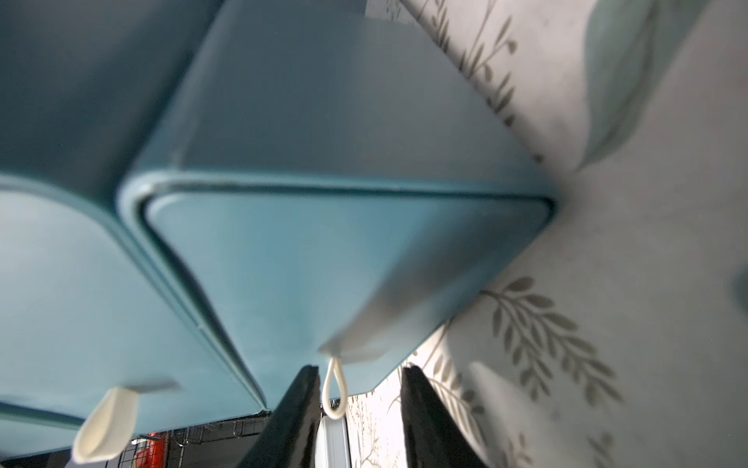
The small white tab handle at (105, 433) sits 3.3 inches from the gripper's fingertips.
